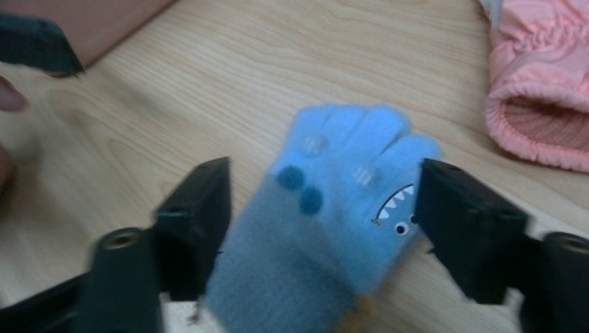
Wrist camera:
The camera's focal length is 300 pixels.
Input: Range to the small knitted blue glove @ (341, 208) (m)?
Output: 0.142
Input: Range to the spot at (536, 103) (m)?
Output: 0.135
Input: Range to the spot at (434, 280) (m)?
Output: 0.134
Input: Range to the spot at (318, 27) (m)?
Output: 0.231
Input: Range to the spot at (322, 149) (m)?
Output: 0.158
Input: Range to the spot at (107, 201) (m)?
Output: 0.179
